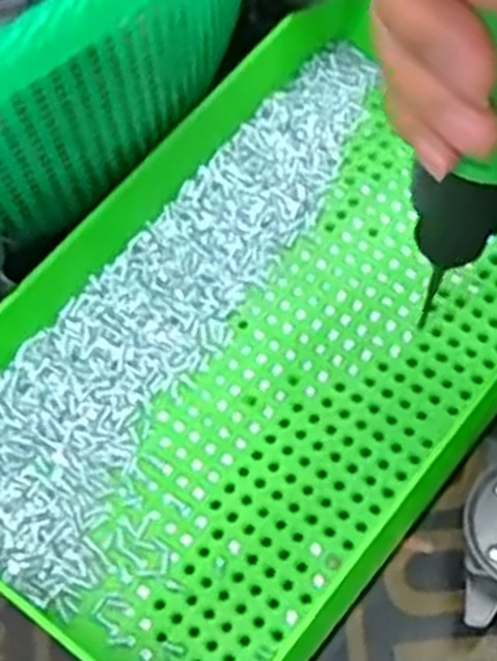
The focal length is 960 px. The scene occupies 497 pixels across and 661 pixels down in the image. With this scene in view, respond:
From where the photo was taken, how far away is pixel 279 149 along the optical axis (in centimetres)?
36.8

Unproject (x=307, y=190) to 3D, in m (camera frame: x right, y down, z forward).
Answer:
(0.022, -0.050, 0.359)

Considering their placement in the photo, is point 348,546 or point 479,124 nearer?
point 479,124

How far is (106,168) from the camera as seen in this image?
340mm

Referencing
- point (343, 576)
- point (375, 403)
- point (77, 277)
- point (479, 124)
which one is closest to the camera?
point (479, 124)

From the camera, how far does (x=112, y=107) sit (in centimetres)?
32.3

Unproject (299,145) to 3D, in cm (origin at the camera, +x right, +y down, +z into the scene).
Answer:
(1.9, -6.7, 36.7)

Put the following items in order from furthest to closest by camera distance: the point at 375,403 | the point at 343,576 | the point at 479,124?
the point at 375,403, the point at 343,576, the point at 479,124

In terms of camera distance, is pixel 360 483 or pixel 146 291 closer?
pixel 360 483

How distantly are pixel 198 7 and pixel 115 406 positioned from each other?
134mm

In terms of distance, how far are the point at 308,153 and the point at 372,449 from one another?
12.0 cm

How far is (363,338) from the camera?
325mm

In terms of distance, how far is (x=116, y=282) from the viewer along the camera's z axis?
346 millimetres

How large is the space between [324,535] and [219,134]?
0.159 m

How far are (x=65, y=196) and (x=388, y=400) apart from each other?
0.127 metres

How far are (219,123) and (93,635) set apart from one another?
0.191 metres

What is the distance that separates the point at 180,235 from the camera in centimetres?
35.2

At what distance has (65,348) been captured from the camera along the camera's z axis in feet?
1.092

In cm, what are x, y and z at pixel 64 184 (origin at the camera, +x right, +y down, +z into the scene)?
(-5.9, -4.7, 33.3)

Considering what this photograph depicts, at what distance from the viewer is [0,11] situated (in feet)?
1.121

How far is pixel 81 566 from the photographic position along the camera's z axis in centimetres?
29.7
